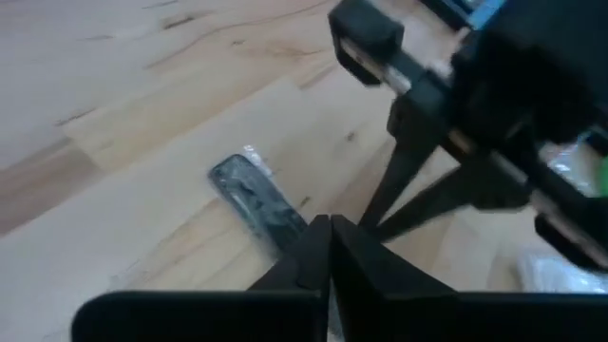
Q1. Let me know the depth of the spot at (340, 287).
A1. 86 mm or so.

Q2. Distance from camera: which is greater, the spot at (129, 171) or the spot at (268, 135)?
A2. Probably the spot at (268, 135).

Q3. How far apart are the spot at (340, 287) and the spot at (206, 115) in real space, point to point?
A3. Straight line: 152 mm.

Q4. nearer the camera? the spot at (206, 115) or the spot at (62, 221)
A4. The spot at (62, 221) is closer to the camera.

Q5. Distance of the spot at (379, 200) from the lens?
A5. About 152 mm.

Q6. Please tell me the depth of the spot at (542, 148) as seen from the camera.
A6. Approximately 135 mm.

